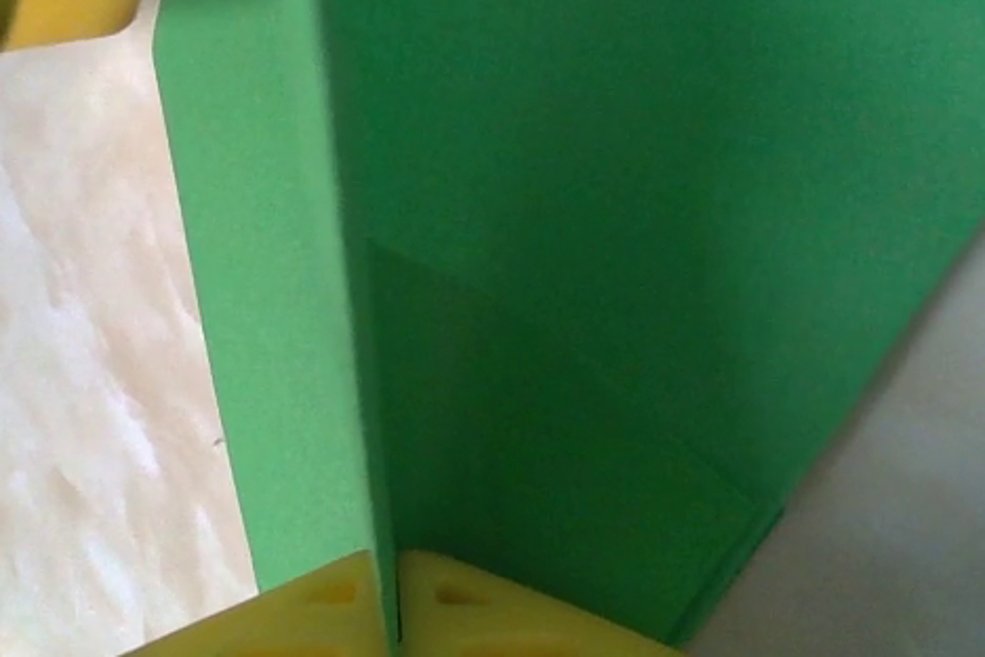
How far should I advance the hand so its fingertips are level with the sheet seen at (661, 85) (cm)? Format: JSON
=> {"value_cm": 0.6}
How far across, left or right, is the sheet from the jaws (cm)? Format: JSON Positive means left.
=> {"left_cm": -2.4}
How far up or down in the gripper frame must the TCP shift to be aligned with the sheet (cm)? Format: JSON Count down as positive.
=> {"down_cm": -5.6}
